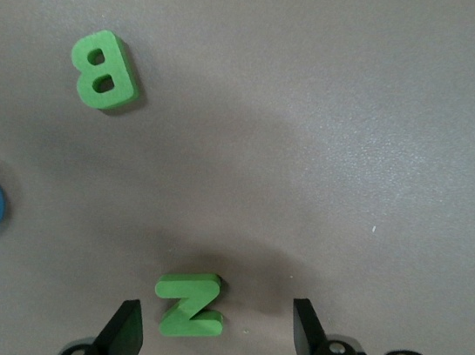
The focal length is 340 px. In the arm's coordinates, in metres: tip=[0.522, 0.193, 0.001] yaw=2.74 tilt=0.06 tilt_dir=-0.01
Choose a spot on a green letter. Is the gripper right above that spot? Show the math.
Green letter: at (100, 46)
Spot straight below the gripper: (218, 306)
Offset right in the image ≈ -0.048 m
Offset up in the image ≈ 0.124 m
Image right, in the arm's axes = (cos(yaw), sin(yaw)) = (cos(2.74), sin(2.74)) = (-0.920, 0.391)
Image up, in the arm's axes = (-sin(yaw), cos(yaw)) = (-0.391, -0.920)
Move = offset right × image right + offset up × image up = -0.048 × (-0.920, 0.391) + 0.124 × (-0.391, -0.920) = (-0.004, -0.133) m
New position = tip + move = (0.522, 0.193) + (-0.004, -0.133) = (0.518, 0.060) m
Length of the move = √((-0.004)² + (-0.133)²) = 0.133 m
Lined up (within 0.02 m)? 0.133 ≥ 0.02, so no
